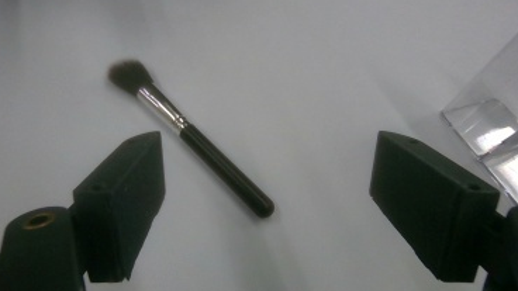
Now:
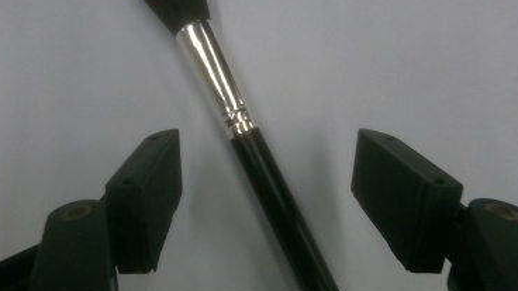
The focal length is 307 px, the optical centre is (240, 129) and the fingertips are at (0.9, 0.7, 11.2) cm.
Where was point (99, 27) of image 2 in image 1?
[90, 103]
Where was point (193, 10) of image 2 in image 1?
[142, 79]
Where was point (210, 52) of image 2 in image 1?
[156, 96]
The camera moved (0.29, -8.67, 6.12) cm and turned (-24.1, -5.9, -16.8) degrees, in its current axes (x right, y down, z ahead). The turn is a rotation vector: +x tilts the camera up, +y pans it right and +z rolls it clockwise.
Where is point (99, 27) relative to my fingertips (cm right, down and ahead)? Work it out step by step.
In image 1: (90, 103)
Lens distortion: small
Without the rotation = (90, 103) rotated by (24.1, 5.9, 16.8) degrees = (142, -80)
Disparity in y = -80 − 27 = -107 px
Pixels from centre = -80 − 129 = -209 px
Depth = (focal length × move down − pixels from centre × move ahead) ÷ disparity = (307 × (-8.67) − (-209) × 6.12) ÷ (-107) = (-2661.69 − (-1279.08)) ÷ (-107) = -1382.61 ÷ (-107) = 12.9 cm
Right of the camera = (x − centre x) × depth ÷ focal length = (99 − 240) × 12.9 ÷ 307 = -5.9 cm
Down from the camera = (y − centre y) × depth ÷ focal length = (27 − 129) × 12.9 ÷ 307 = -4.3 cm
Offset = (right, down, depth) − fingertips = (-5.9, -4.3, 12.9) − (0.9, 0.7, 11.2) = (-6.8, -5.0, 1.7) cm
If I closed now, would that point be between the fingertips? no
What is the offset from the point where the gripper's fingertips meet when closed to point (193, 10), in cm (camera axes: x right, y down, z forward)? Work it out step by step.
In image 1: (142, 79)
Lens distortion: small
Without the rotation = (142, 79) rotated by (24.1, 5.9, 16.8) degrees = (203, -96)
Disparity in y = -96 − 10 = -106 px
Pixels from centre = -96 − 129 = -225 px
Depth = (focal length × move down − pixels from centre × move ahead) ÷ disparity = (307 × (-8.67) − (-225) × 6.12) ÷ (-106) = (-2661.69 − (-1377)) ÷ (-106) = -1284.69 ÷ (-106) = 12.1 cm
Right of the camera = (x − centre x) × depth ÷ focal length = (193 − 240) × 12.1 ÷ 307 = -1.9 cm
Down from the camera = (y − centre y) × depth ÷ focal length = (10 − 129) × 12.1 ÷ 307 = -4.7 cm
Offset = (right, down, depth) − fingertips = (-1.9, -4.7, 12.1) − (0.9, 0.7, 11.2) = (-2.8, -5.4, 0.9) cm
If I closed now, would that point be between the fingertips? no
